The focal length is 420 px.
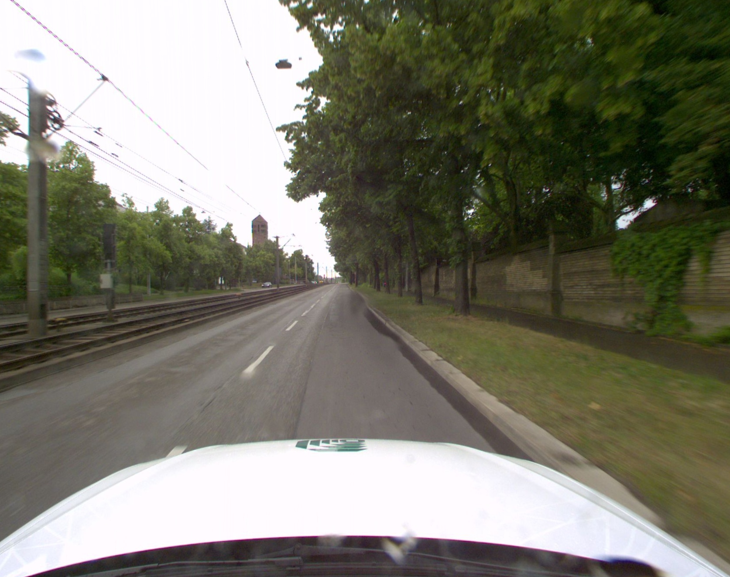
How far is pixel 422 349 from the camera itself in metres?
8.63

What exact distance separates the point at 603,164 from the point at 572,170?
943 millimetres

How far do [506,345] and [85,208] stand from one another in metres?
33.2

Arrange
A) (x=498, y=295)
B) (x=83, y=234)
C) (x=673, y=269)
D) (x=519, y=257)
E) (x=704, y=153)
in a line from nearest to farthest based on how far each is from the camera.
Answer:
1. (x=704, y=153)
2. (x=673, y=269)
3. (x=519, y=257)
4. (x=498, y=295)
5. (x=83, y=234)

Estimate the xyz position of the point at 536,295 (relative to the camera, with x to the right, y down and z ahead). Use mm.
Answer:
(6242, 250, 16439)

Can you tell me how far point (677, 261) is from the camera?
9620 millimetres

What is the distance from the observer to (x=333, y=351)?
9099 mm

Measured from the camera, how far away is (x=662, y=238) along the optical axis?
9765 millimetres

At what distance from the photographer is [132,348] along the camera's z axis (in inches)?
350

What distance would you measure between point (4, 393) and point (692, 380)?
8701 mm

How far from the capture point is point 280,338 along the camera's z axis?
35.6 feet

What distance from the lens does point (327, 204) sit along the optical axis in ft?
89.8

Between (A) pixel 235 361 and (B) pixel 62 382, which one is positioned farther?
(A) pixel 235 361

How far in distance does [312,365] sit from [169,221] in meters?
43.1

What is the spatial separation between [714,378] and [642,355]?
5.33 ft

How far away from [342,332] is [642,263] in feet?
24.5

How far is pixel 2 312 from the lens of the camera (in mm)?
21483

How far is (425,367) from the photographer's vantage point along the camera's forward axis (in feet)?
24.4

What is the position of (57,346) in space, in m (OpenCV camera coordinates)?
(-7.44, 1.39, 9.56)

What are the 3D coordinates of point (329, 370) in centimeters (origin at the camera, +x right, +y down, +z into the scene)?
(-64, 137, 721)

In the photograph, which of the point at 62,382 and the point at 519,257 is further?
the point at 519,257

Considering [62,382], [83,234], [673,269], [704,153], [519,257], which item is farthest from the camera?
[83,234]

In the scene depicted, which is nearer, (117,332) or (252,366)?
(252,366)
